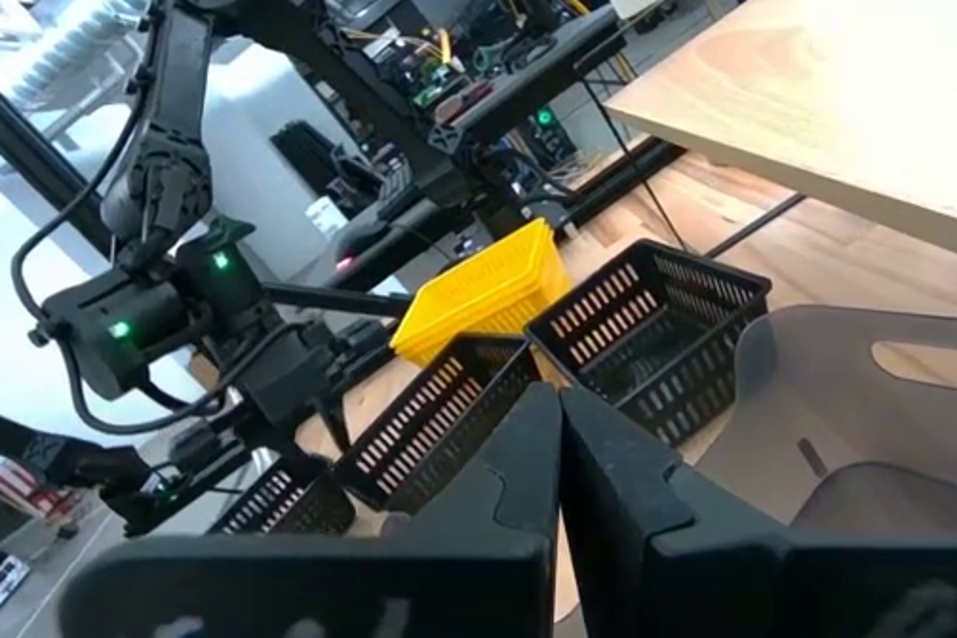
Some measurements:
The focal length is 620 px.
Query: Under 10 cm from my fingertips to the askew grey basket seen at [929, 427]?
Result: no
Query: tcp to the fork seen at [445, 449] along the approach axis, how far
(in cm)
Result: This image doesn't seem to have a fork in it.
